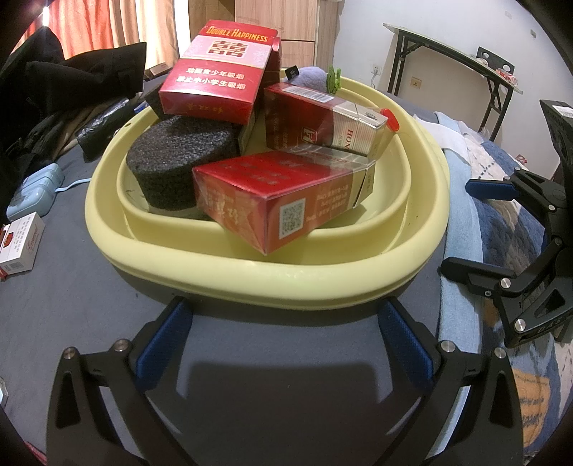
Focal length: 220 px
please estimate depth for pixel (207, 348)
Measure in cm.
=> roughly 9.9 cm
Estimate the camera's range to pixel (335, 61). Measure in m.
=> roughly 1.437 m
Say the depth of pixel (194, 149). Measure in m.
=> roughly 0.088 m
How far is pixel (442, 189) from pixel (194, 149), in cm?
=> roughly 14.1 cm
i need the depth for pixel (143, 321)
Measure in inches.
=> roughly 4.0 in
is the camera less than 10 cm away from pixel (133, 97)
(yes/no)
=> no
